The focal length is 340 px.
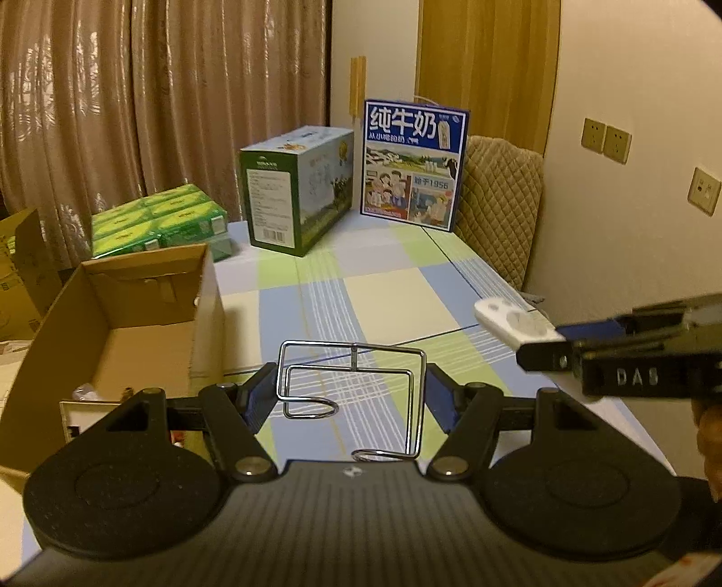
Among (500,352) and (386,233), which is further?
(386,233)

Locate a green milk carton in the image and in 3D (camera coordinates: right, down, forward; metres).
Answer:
(293, 190), at (-0.103, -0.169, 0.565)

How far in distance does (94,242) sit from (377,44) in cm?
91.2

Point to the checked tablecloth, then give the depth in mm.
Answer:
[384,292], 562 mm

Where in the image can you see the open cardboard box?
(135, 306)

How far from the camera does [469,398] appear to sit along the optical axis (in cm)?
9.9

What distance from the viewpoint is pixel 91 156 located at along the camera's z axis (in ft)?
3.692

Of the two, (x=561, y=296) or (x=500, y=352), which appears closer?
(x=500, y=352)

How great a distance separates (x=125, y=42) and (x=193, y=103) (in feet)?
1.558

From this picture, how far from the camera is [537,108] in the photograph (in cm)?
81.4

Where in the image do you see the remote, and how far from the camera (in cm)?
[514,323], 21.0 cm

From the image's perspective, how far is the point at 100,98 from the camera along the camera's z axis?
100.4 cm

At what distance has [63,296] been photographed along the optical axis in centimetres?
31.7

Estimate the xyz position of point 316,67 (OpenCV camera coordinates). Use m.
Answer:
(-0.163, -0.982, 1.277)

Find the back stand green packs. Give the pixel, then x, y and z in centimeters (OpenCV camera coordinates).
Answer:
(159, 220), at (-36.5, -12.6, 55.3)

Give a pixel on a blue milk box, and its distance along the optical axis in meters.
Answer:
(412,165), 0.694 meters

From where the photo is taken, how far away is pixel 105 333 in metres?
0.427

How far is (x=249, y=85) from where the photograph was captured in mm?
1232

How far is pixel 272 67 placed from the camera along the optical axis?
3.941 ft

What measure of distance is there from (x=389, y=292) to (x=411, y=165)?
0.312m

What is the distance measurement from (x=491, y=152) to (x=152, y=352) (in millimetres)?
889

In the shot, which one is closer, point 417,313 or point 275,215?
point 417,313

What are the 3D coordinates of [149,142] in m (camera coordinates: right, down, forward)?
(-0.866, -0.619, 1.150)
